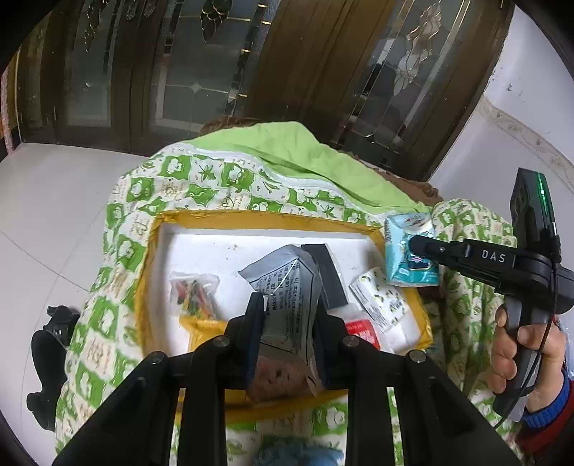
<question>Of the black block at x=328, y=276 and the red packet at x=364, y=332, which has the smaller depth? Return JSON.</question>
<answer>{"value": "red packet"}</answer>
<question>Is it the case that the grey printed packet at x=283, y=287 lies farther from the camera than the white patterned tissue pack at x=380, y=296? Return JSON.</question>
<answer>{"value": false}</answer>
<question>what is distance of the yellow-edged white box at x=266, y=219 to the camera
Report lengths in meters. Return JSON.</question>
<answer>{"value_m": 0.249}</answer>
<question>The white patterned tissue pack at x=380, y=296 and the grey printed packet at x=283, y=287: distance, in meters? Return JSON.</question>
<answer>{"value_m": 0.170}</answer>
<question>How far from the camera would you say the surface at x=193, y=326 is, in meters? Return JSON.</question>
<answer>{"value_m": 0.159}</answer>
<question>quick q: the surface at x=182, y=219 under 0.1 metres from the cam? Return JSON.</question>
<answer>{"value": false}</answer>
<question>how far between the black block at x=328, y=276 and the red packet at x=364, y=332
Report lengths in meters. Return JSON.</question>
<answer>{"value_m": 0.073}</answer>
